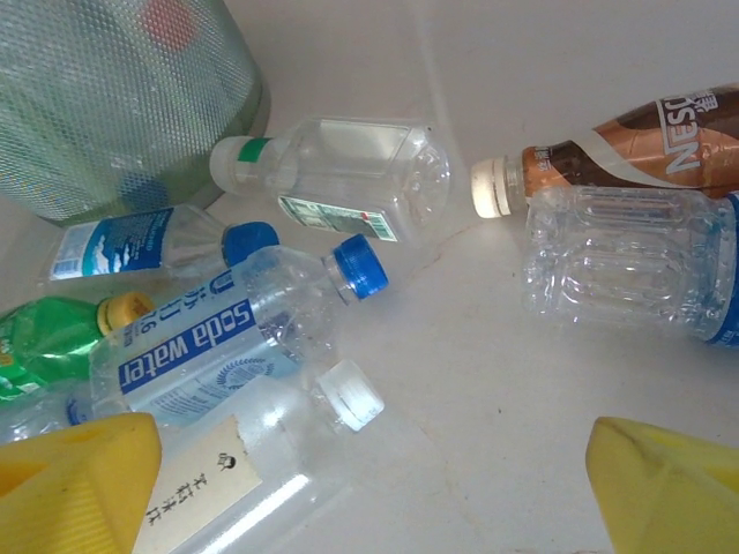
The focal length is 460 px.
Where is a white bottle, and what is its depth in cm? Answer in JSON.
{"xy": [367, 178], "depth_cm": 22.9}
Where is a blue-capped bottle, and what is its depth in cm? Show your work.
Pixel: (260, 320)
Endpoints: (94, 402), (378, 260)
Size in pixels = √((378 - 94)² + (402 - 260)²) = 318 px
Physical size ≈ 15.8 cm
Distance from the camera = focal length · physical size / size in pixels = 460 · 15.8 / 318 = 22.9 cm
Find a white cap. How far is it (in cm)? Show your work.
Pixel: (348, 389)
Endpoints: (331, 369), (369, 421)
Size in pixels = √((369 - 331)² + (421 - 369)²) = 64 px
Physical size ≈ 2.9 cm
Distance from the camera = focal length · physical size / size in pixels = 460 · 2.9 / 64 = 20.8 cm
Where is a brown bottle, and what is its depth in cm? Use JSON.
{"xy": [678, 141], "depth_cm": 19.4}
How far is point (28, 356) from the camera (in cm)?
25.3
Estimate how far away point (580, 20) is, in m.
0.32
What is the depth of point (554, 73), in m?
0.30
